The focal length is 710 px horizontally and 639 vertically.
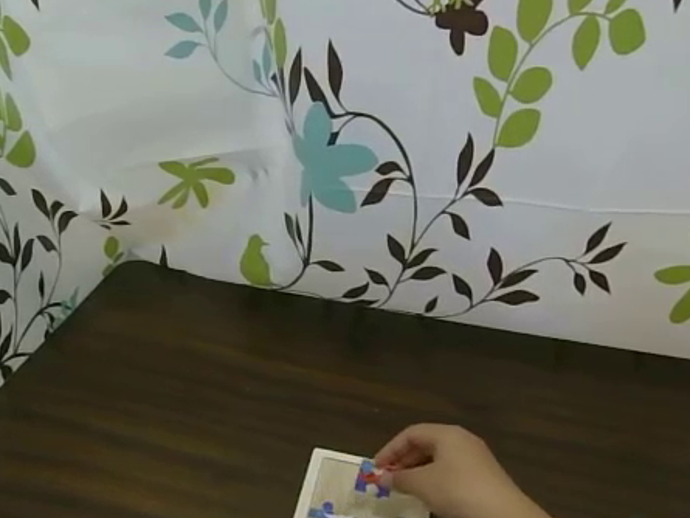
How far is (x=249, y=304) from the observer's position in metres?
0.908

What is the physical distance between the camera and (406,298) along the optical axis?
2.642ft

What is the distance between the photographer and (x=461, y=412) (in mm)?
752

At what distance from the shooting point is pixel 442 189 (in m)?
0.676

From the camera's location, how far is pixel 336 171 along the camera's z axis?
66.7 cm

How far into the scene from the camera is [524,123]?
2.043ft

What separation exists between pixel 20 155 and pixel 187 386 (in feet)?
1.050

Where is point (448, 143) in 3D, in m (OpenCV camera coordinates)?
(0.090, -0.114, 0.641)

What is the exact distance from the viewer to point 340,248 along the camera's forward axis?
75.1cm

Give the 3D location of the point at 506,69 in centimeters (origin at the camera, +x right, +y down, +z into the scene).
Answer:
(13.0, -17.3, 59.2)

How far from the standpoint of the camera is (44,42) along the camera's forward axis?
577mm

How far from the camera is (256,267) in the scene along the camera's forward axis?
0.826 m

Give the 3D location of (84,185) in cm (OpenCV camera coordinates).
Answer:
(-25.8, -8.1, 67.6)
